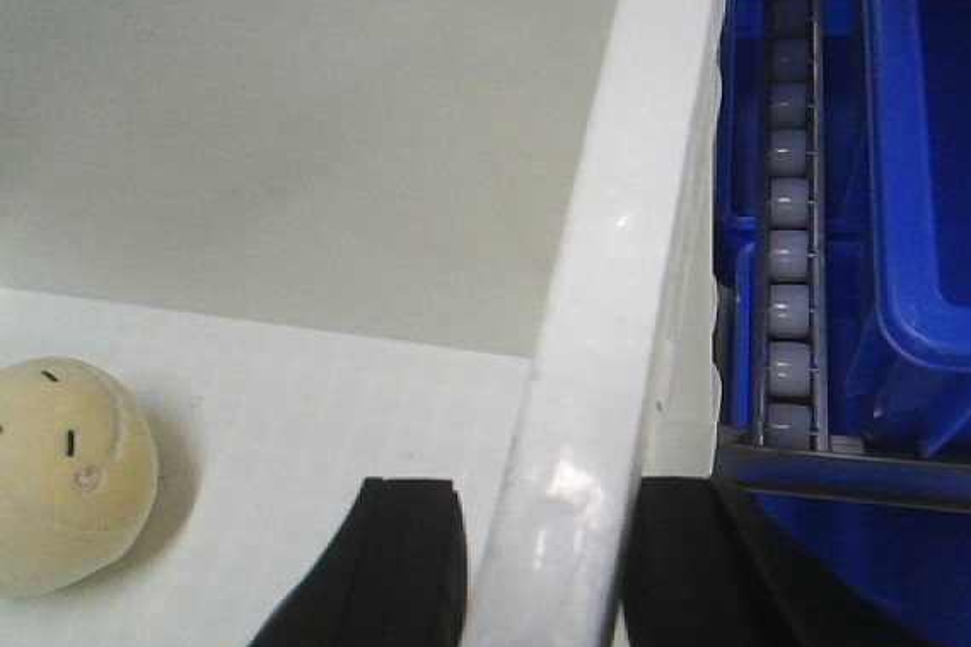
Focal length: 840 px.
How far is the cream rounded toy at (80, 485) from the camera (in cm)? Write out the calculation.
Physical size: about 8.5 cm
Endpoints: (80, 361), (80, 581)
Size in pixels = 581 - 361 = 220 px
Distance from the camera = focal length * physical size / size in pixels = 840 * 8.5 / 220 = 32.5 cm
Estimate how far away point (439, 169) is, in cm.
25.1
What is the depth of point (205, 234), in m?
0.32
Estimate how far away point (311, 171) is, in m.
0.27
